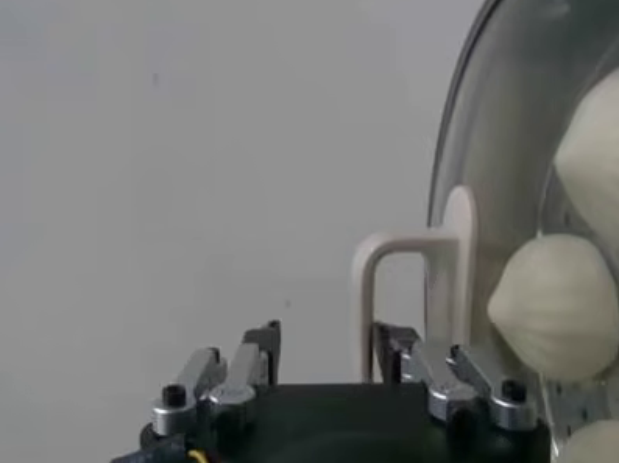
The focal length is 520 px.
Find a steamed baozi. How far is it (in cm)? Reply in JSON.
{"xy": [554, 298], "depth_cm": 25.7}
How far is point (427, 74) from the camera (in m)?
0.509
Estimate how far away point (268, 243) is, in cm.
51.6
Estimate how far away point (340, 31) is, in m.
0.512
